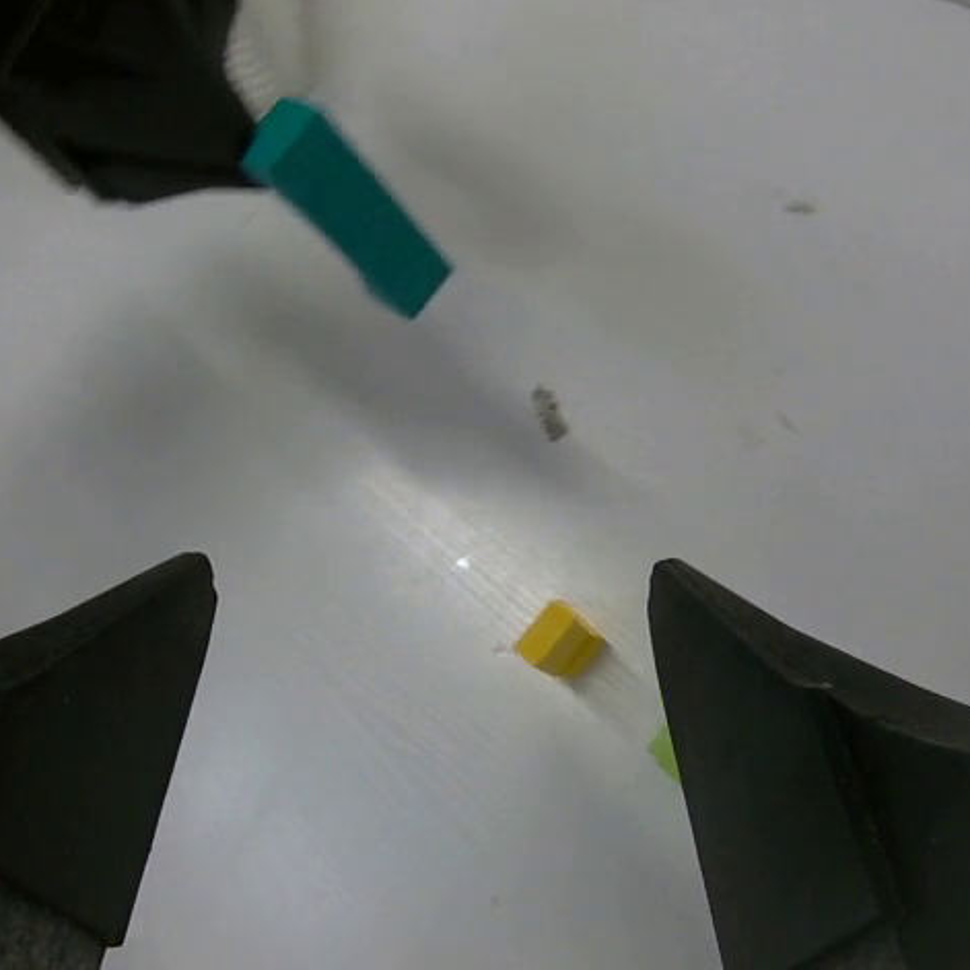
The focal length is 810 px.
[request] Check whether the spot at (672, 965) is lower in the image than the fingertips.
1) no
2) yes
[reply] 2
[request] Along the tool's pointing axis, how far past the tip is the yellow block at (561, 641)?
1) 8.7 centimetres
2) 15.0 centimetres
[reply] 1
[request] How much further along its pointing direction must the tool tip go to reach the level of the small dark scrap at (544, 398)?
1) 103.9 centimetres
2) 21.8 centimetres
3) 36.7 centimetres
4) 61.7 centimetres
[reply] 2
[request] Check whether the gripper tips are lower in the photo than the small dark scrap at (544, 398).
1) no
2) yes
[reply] 2
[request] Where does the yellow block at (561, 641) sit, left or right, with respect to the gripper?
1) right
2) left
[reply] 1
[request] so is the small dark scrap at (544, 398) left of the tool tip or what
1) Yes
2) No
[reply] 2
